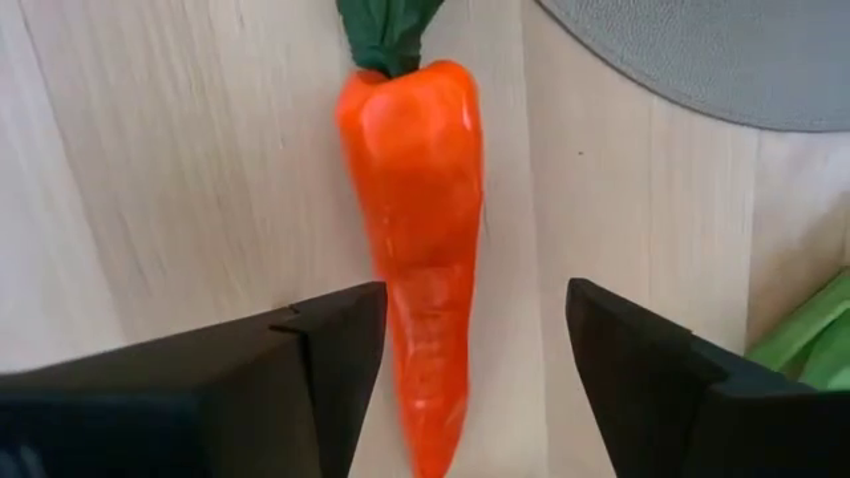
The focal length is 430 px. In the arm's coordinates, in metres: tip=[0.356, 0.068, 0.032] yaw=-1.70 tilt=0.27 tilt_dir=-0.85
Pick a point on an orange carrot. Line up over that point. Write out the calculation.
Orange carrot: pixel (415, 227)
Spot straight below the gripper: (450, 293)
Gap right in the image ≈ -0.011 m
Gap up in the image ≈ 0.020 m
Image right, in the arm's axes = (cos(yaw), sin(yaw)) = (cos(-1.70), sin(-1.70)) = (-0.129, -0.992)
Image up, in the arm's axes = (-sin(yaw), cos(yaw)) = (0.992, -0.129)
Move = gap right · image right + gap up · image up = -0.011 · (-0.129, -0.992) + 0.020 · (0.992, -0.129) = (0.021, 0.008) m
New position = tip + move = (0.356, 0.068) + (0.021, 0.008) = (0.377, 0.076) m
Distance to move = √(0.021² + 0.008²) = 0.022 m
Lined up before the move (within 0.02 m)? 0.022 ≥ 0.02, so no
